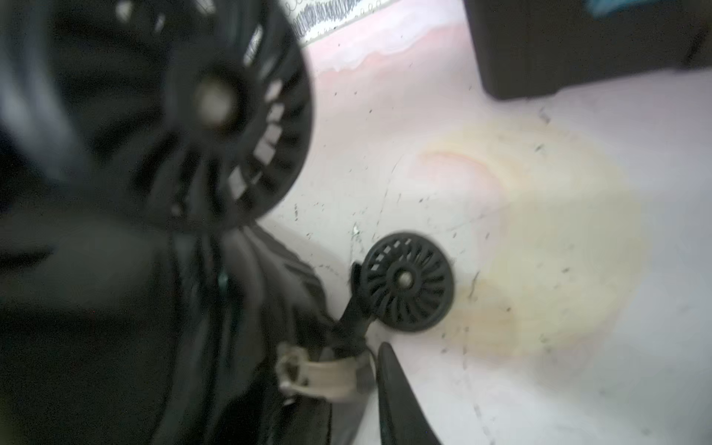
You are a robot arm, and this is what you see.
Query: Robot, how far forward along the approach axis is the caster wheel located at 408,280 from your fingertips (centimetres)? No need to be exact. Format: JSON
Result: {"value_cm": 6}
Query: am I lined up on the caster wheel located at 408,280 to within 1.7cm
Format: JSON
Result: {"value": false}
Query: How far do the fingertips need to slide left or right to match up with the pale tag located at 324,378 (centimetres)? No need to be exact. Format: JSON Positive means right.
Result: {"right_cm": -1}
